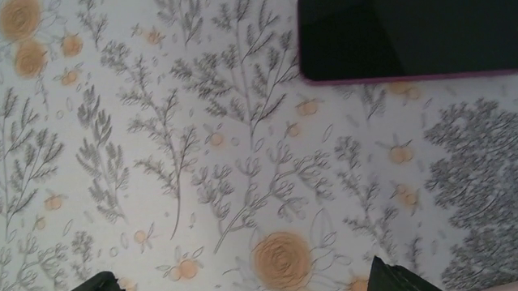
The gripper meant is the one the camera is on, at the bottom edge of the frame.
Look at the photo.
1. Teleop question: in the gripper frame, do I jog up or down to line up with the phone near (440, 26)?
Up.
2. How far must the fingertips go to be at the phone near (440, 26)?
About 222 millimetres.
